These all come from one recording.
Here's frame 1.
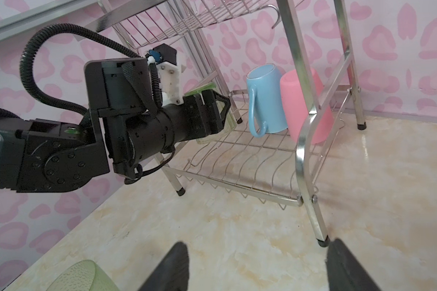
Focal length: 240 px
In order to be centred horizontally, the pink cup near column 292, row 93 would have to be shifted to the left.
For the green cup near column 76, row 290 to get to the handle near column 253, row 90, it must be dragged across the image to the right.
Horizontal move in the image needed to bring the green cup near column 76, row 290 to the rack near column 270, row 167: right.
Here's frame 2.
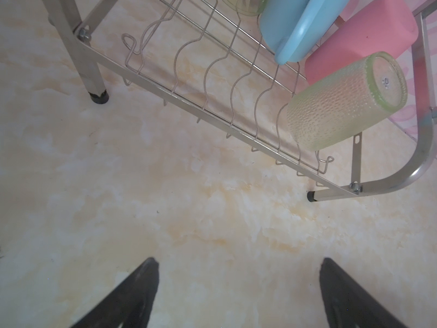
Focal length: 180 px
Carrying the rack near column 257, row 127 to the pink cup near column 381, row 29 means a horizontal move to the right in the frame.
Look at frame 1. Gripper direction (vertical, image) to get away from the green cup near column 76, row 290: up.
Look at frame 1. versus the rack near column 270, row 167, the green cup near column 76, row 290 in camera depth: closer
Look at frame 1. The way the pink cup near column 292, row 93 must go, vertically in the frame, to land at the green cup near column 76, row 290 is down.
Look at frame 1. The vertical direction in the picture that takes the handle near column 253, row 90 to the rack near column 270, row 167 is down.
